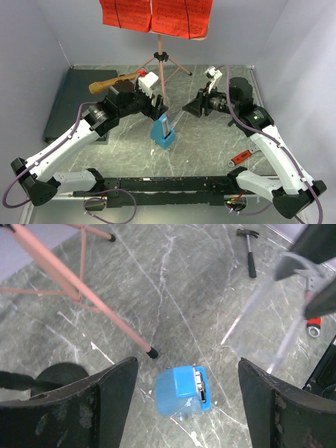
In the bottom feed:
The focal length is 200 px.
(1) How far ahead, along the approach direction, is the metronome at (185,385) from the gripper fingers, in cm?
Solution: 2.9 centimeters
